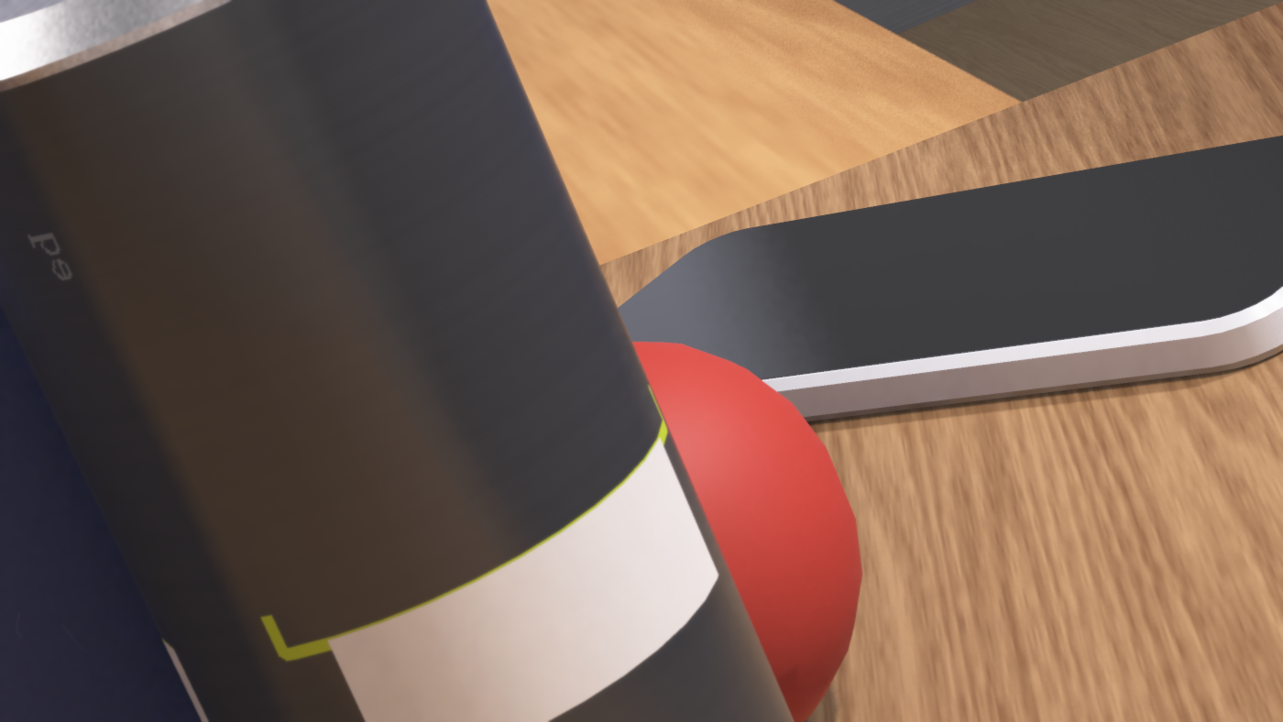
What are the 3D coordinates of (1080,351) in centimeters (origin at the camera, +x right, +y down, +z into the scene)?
(6.5, -0.1, 49.7)

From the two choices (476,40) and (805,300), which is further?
(805,300)

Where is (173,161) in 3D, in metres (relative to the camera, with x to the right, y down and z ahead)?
(-0.040, -0.017, 0.288)

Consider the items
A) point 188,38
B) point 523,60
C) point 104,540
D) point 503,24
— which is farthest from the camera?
point 503,24

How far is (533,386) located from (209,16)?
0.04 meters

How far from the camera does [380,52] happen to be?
0.962 ft

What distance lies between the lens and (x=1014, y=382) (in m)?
0.51

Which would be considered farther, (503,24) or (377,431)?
(503,24)

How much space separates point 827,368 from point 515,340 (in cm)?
23.4

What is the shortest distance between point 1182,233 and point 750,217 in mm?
156

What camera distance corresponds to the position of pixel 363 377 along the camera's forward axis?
0.29 m

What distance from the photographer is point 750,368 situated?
1.797 ft

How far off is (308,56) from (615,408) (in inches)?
1.82

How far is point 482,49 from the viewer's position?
30.5cm

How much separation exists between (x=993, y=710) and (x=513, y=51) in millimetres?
549

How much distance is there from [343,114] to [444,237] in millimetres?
15

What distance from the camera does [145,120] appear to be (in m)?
0.29

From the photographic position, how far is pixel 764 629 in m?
0.40

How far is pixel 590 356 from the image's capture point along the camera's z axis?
309 mm

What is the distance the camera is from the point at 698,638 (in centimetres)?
31.6

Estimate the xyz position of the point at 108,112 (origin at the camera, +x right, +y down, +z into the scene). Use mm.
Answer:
(-46, -21, 287)

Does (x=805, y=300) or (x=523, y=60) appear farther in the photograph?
(x=523, y=60)

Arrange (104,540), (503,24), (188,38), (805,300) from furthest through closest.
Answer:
1. (503,24)
2. (805,300)
3. (104,540)
4. (188,38)
